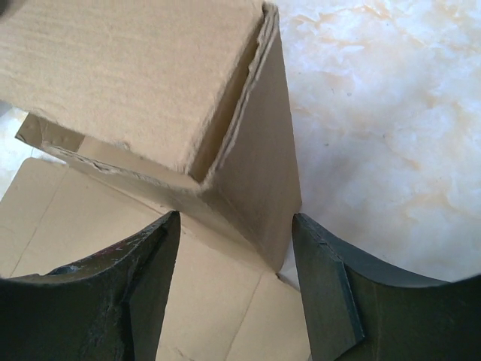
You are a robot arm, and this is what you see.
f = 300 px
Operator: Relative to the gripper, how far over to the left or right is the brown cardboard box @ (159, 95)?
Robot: 2 cm left
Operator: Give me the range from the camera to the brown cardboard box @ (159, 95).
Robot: approximately 9 cm
